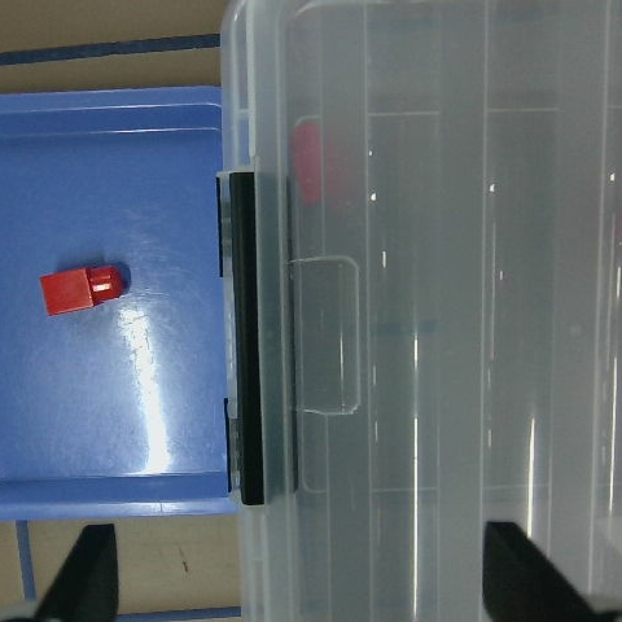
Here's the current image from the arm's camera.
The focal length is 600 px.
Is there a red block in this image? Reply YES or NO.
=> YES.
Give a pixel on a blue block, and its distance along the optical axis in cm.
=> Not in view.
